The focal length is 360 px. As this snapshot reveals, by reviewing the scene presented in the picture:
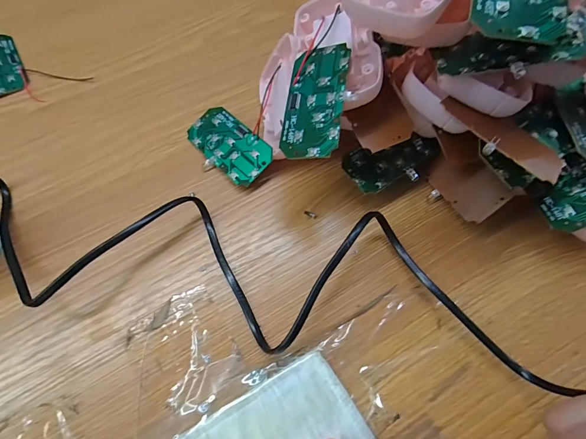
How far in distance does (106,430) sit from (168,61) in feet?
0.939

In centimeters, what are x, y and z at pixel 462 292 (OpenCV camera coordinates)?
(11.3, 4.9, 23.6)

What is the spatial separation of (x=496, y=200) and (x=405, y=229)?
6.0 cm

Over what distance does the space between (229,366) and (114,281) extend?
0.095 m

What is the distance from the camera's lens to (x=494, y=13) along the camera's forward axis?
5.95 inches

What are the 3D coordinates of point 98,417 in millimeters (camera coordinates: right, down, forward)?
(-110, 113, 202)

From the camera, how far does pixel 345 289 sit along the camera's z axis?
0.775ft

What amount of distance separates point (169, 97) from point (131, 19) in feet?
0.366

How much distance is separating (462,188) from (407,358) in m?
0.121

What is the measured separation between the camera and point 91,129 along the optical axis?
11.12 inches

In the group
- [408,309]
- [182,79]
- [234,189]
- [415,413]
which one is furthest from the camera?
[182,79]

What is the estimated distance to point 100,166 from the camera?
27.0 cm

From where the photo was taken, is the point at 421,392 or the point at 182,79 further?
the point at 182,79

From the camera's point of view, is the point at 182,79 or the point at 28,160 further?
the point at 182,79

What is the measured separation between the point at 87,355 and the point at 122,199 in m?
0.106

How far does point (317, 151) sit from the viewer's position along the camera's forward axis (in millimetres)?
202

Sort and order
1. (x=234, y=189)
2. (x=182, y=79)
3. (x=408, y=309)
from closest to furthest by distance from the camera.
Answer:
(x=408, y=309)
(x=234, y=189)
(x=182, y=79)

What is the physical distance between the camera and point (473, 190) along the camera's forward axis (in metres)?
0.244

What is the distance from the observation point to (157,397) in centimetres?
20.4

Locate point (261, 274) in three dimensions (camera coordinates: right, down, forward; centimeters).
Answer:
(-2.1, 3.7, 23.9)

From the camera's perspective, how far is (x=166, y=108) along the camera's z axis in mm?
298

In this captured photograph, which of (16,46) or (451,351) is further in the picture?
(16,46)

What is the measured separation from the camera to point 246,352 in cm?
21.8
